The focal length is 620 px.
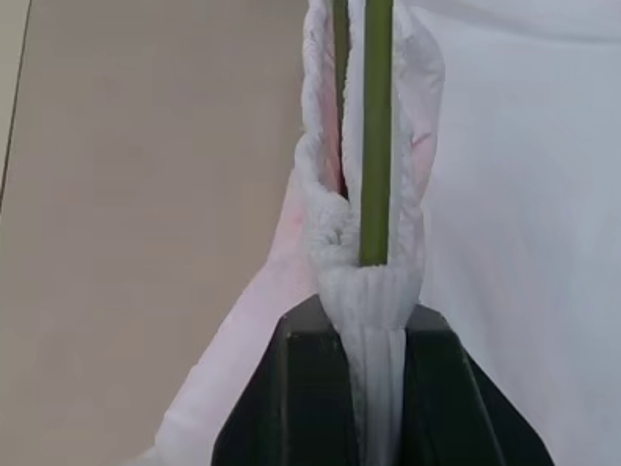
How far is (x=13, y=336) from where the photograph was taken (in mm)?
255

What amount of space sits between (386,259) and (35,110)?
1.036ft

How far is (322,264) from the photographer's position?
7.5cm

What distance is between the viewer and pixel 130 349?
235mm

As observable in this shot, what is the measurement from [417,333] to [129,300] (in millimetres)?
197

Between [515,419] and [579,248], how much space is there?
182 mm

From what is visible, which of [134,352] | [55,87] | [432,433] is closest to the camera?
[432,433]

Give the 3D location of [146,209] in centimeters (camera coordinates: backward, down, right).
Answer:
(-27.4, -1.0, -7.3)

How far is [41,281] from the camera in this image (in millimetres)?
266

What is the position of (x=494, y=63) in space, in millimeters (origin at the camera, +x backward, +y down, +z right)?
(-285, -75, 82)

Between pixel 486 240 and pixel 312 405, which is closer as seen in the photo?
pixel 312 405

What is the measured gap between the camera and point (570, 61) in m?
0.275

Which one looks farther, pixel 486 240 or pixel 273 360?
pixel 486 240

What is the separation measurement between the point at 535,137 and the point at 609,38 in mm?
61

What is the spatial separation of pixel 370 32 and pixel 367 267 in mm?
28

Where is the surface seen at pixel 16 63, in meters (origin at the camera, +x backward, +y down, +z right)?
(-0.363, -0.099, -0.172)

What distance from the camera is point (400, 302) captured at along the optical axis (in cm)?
7.1

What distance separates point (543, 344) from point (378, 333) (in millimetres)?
162

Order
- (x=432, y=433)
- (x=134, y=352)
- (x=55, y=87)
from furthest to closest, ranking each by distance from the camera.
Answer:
(x=55, y=87)
(x=134, y=352)
(x=432, y=433)

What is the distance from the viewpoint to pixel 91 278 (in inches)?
10.20

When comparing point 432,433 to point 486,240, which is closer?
point 432,433

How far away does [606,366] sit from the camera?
206mm

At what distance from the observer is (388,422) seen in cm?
6.8
